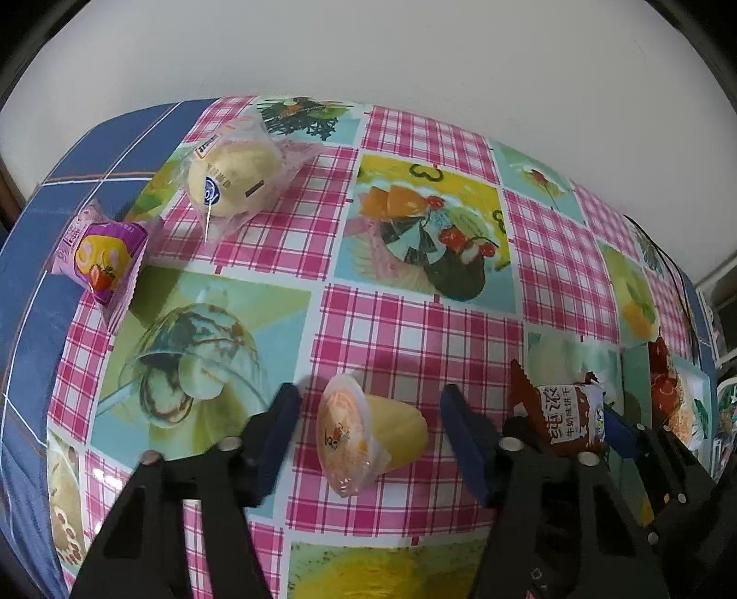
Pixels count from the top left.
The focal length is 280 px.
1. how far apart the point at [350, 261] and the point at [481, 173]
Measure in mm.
~151 mm
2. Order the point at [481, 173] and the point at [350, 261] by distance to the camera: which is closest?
The point at [350, 261]
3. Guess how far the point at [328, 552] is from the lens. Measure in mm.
~96 mm
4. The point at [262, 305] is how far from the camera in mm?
~138 mm
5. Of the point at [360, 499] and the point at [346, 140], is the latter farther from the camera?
Yes
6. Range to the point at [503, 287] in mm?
~166 mm
